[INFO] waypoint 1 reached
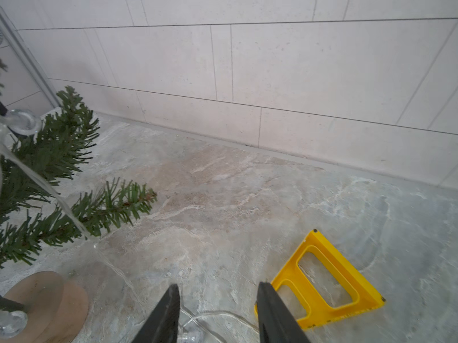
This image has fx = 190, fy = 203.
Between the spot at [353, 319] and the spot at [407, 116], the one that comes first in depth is the spot at [353, 319].
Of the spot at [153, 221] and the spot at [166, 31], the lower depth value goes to the spot at [153, 221].
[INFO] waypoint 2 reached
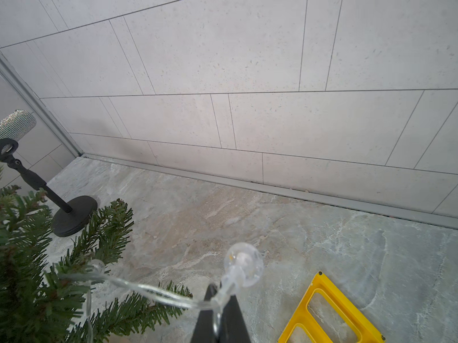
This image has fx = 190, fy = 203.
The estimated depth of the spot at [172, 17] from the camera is 31 centimetres.
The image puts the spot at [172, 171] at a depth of 56 centimetres.
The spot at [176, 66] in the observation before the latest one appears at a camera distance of 41 centimetres.
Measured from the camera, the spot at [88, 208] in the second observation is 50 centimetres away.
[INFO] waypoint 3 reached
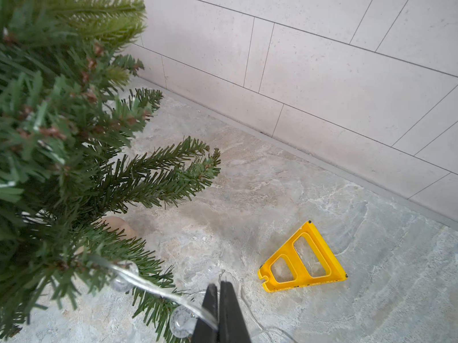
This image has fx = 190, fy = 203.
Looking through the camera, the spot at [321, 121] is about 42 centimetres away.
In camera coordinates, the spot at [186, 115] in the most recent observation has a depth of 50 centimetres.
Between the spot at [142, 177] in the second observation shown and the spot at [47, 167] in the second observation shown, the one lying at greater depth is the spot at [47, 167] in the second observation shown.
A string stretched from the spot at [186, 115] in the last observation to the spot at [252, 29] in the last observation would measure 23 centimetres.
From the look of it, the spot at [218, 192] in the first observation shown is 34 centimetres from the camera.
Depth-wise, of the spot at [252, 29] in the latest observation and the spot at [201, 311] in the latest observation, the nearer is the spot at [201, 311] in the latest observation.
